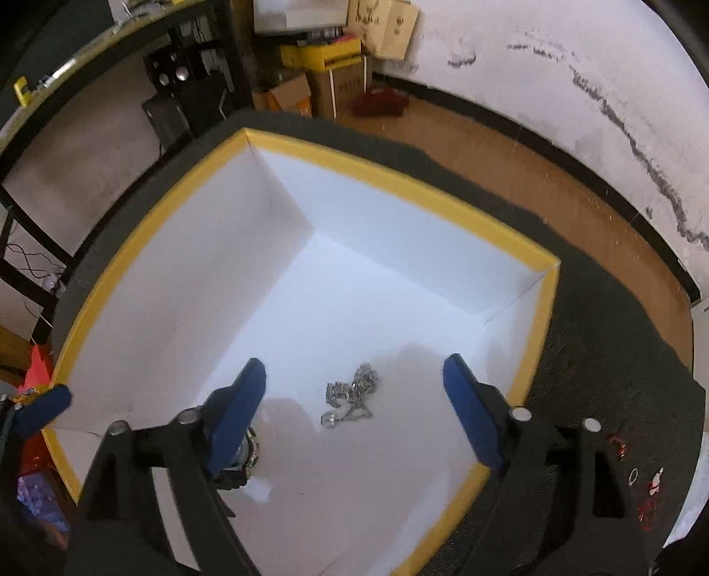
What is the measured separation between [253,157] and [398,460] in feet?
0.864

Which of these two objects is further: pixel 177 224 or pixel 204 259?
pixel 204 259

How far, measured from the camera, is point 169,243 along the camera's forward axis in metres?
0.165

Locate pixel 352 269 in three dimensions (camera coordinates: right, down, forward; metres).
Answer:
(-0.003, -0.018, 0.238)

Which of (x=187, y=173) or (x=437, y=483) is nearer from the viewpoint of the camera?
(x=437, y=483)

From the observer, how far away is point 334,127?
0.352 metres

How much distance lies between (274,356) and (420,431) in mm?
127

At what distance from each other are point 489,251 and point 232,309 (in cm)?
20.7

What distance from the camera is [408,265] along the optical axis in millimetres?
214

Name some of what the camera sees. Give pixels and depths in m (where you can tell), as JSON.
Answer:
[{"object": "silver chain necklace", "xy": [352, 395]}, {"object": "yellow-rimmed white box", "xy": [399, 186], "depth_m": 0.153}]

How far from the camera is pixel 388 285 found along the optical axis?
23.0cm

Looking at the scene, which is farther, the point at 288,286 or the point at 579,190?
the point at 579,190

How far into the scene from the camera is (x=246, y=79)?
1.962 ft

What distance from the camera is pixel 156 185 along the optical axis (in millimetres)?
309

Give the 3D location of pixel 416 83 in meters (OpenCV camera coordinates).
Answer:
(0.329, -1.120, 1.129)

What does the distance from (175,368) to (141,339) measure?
0.042 meters

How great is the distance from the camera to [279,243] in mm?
250

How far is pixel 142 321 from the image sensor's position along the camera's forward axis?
16.8 centimetres
